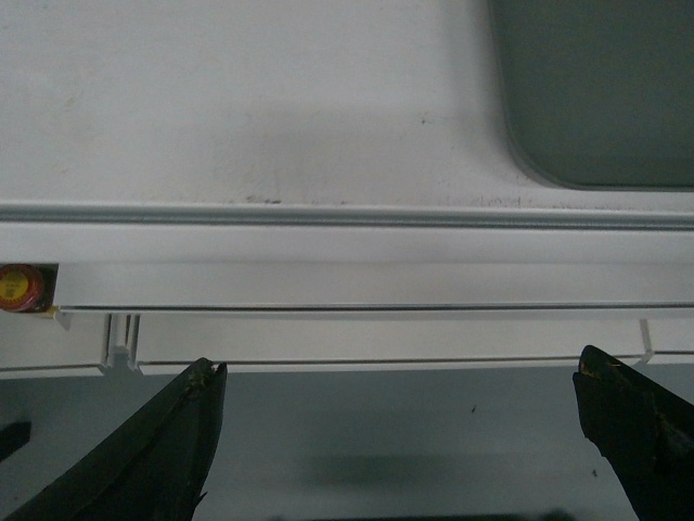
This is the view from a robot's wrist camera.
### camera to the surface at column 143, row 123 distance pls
Seen from the camera, the surface at column 143, row 123 lies at a depth of 19.0 cm.

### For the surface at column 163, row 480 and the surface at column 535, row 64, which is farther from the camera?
In terms of distance to the camera, between the surface at column 163, row 480 and the surface at column 535, row 64 the larger belongs to the surface at column 535, row 64.

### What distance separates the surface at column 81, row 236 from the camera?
Looking through the camera, the surface at column 81, row 236 is about 19.1 cm away.

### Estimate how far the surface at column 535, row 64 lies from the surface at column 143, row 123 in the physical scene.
The 3D distance between the surface at column 143, row 123 and the surface at column 535, row 64 comes to 18.2 cm.

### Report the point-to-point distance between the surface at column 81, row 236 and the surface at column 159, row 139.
The surface at column 81, row 236 and the surface at column 159, row 139 sit about 5.5 cm from each other.

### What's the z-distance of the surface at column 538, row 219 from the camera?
In this image, the depth of the surface at column 538, row 219 is roughly 19.8 cm.

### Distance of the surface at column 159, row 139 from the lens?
Relative to the camera, the surface at column 159, row 139 sits at a depth of 18.8 cm.

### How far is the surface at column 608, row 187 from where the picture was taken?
The distance from the camera to the surface at column 608, row 187 is 19.5 cm.

